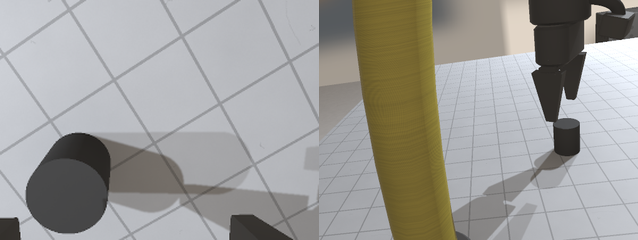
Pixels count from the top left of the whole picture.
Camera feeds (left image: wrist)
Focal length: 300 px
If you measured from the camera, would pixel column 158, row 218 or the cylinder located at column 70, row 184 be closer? The cylinder located at column 70, row 184
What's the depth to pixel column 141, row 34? 6.8in
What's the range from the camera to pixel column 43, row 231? 7.5in
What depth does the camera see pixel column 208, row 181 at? 7.8in
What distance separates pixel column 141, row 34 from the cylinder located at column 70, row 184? 3.6in
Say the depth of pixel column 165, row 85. 7.1in
